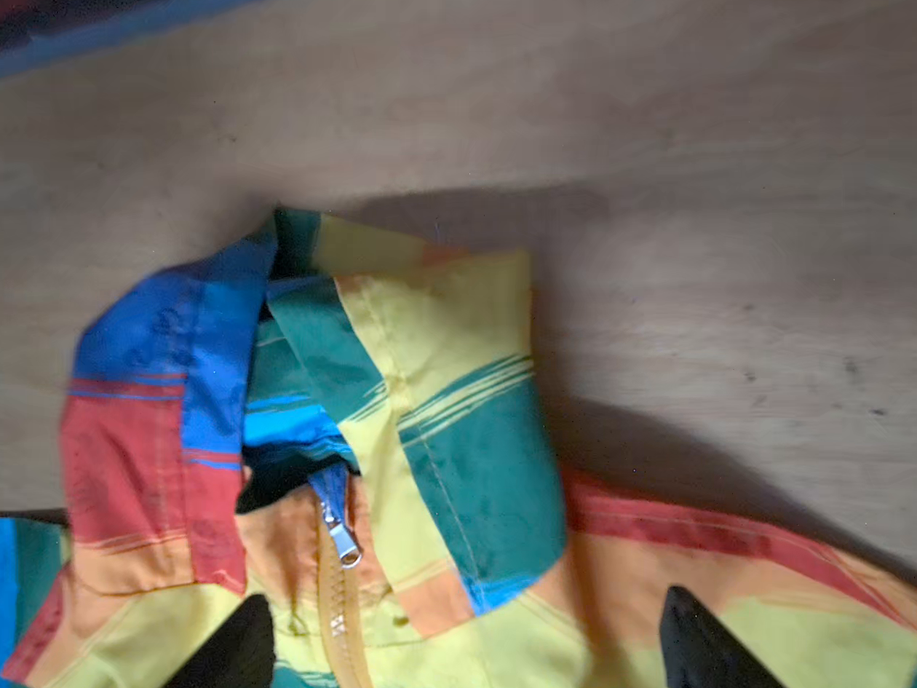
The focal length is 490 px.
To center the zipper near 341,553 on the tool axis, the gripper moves 4.2 centimeters to the left and 6.2 centimeters down.
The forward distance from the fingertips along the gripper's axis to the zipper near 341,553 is 6.8 centimeters.
